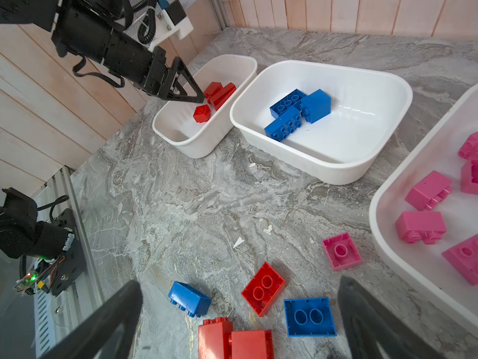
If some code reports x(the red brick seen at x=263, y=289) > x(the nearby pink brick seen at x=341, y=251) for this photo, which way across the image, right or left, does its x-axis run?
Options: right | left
left
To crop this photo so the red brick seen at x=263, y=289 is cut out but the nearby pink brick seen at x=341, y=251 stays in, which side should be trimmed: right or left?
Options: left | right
left
